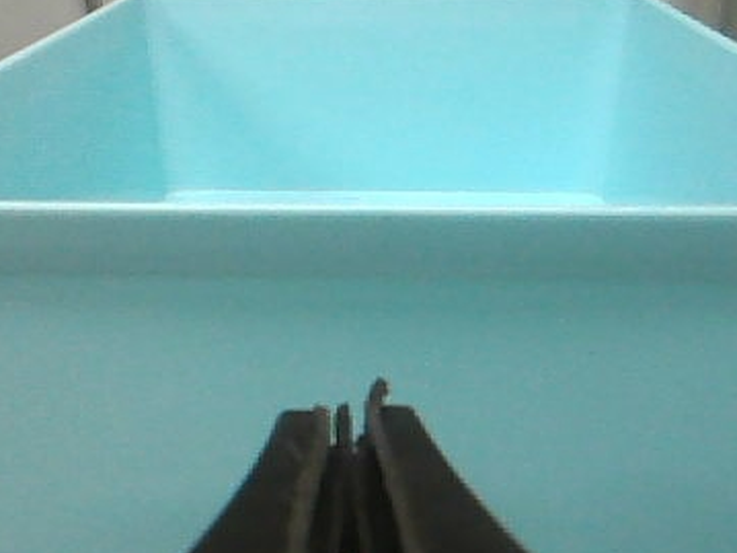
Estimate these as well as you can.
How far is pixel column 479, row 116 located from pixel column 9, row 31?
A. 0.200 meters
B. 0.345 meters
B
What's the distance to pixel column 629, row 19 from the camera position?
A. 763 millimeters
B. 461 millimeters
B
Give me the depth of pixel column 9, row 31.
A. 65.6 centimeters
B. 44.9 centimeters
A
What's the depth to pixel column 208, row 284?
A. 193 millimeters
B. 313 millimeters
A
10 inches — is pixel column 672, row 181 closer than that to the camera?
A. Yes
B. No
B
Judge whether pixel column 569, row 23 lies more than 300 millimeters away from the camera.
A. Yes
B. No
A
